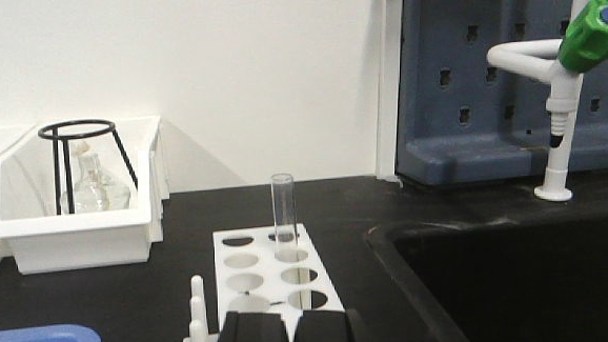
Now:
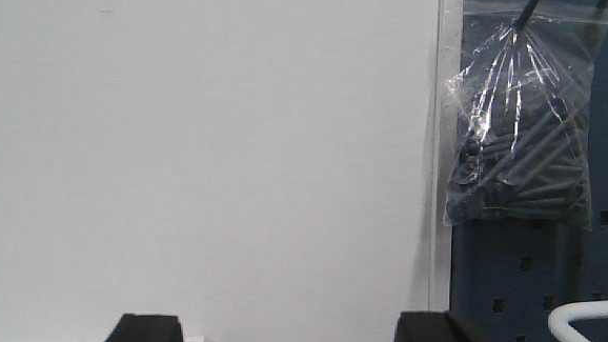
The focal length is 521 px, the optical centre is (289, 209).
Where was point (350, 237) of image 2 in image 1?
[302, 8]
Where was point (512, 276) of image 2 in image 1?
[459, 46]
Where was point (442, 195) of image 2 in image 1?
out of view
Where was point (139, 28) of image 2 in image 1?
out of view
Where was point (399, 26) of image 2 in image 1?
out of view
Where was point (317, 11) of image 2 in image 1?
out of view
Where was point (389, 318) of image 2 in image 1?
[342, 99]
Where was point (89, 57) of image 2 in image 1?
out of view
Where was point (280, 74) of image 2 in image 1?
out of view
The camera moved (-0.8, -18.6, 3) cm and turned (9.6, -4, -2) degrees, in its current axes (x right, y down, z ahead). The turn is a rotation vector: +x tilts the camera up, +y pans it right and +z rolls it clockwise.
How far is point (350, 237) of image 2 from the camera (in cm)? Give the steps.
Match in image 1: (302, 8)
Lens distortion: small
Without the rotation = (302, 8) rotated by (-9.6, 4, 2) degrees = (342, 104)
Shift in y = 104 - 237 = -133 px
Pixels from centre = 104 - 209 = -105 px
Depth = (focal length × move down - pixels from centre × move ahead) / shift = (521 × (-18.6) - (-105) × 3) / (-133) = (-9690.6 - (-315)) / (-133) = -9375.6 / (-133) = 70.5 cm
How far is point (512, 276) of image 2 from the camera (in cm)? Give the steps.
Match in image 1: (459, 46)
Lens distortion: small
Without the rotation = (459, 46) rotated by (-9.6, 4, 2) degrees = (497, 142)
Shift in y = 142 - 276 = -134 px
Pixels from centre = 142 - 209 = -67 px
Depth = (focal length × move down - pixels from centre × move ahead) / shift = (521 × (-18.6) - (-67) × 3) / (-134) = (-9690.6 - (-201)) / (-134) = -9489.6 / (-134) = 70.8 cm
